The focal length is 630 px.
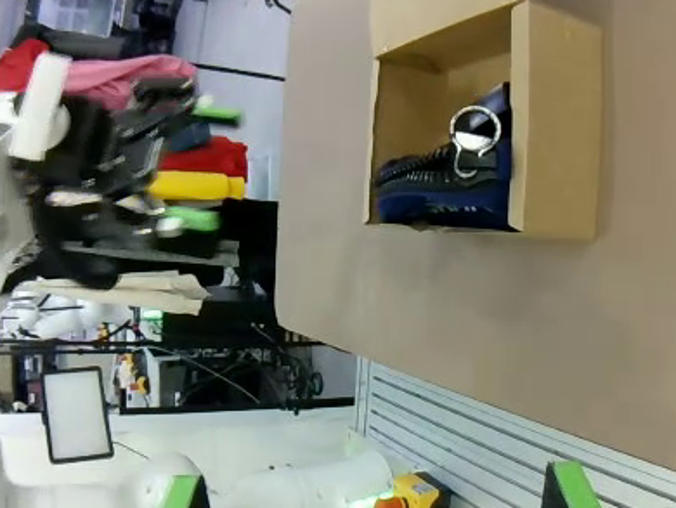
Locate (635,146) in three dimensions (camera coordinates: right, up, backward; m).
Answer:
(0.229, 0.087, -0.445)

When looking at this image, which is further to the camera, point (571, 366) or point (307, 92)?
point (307, 92)

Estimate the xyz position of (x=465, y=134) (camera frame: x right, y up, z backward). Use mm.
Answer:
(96, 92, -469)

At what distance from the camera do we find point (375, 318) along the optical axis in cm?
80.3

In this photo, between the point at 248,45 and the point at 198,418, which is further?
the point at 248,45

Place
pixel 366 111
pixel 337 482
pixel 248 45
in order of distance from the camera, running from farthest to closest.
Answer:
pixel 248 45, pixel 337 482, pixel 366 111

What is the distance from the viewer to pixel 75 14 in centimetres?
672.0

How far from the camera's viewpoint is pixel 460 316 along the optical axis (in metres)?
0.643

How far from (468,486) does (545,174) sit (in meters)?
0.524

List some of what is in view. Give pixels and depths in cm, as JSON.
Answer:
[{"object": "box", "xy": [559, 115], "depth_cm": 45.4}]

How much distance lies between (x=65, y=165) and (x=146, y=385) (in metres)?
2.865

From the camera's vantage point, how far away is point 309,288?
0.985 m

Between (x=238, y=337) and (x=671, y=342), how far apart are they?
286.9cm

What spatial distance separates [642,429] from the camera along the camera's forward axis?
1.389 feet

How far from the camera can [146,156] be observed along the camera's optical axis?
0.506m

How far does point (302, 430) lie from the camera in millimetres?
1280

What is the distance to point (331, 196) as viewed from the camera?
92.7cm

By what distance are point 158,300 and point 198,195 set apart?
374mm
